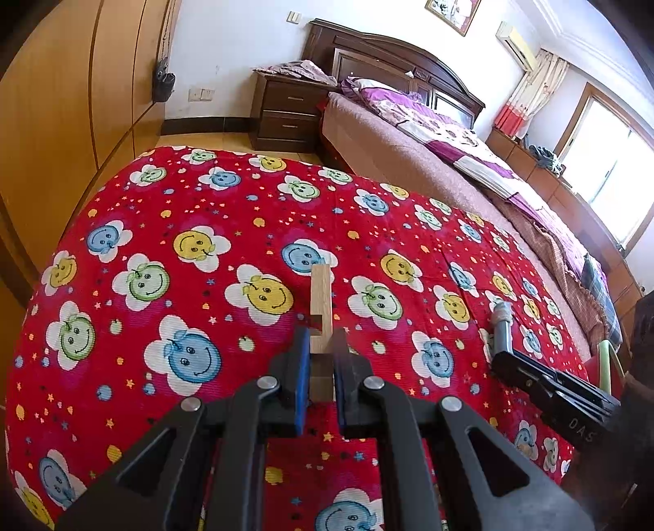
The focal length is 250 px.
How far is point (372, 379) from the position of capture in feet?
0.26

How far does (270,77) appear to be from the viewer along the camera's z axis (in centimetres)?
110.3

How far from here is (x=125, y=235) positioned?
0.439ft

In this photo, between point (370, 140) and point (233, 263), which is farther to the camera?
point (370, 140)

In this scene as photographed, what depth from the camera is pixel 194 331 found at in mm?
114

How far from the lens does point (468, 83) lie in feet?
5.78

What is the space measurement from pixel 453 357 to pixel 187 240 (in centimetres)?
19.7

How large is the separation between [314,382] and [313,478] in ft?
0.16

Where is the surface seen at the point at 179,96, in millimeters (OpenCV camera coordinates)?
(-972, -1170, 1175)

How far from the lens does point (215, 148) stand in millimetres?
1349

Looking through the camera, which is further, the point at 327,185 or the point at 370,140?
the point at 370,140

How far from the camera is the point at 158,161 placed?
0.20 metres

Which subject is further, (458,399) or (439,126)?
(439,126)

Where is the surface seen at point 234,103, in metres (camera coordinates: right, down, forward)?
(-0.629, -1.165, 1.400)

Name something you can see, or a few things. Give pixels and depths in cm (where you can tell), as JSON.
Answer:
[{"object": "red smiley-flower cloth", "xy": [184, 319], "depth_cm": 11.6}, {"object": "nightstand", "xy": [286, 119], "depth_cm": 134.3}, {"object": "notched wooden strip", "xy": [321, 294], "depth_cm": 13.1}, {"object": "tube", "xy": [502, 323], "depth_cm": 16.7}, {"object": "green-rimmed red bin", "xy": [609, 360]}]

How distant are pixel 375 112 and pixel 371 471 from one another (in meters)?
1.50

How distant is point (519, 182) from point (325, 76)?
1529 millimetres

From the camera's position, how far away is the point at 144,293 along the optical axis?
11.5 centimetres
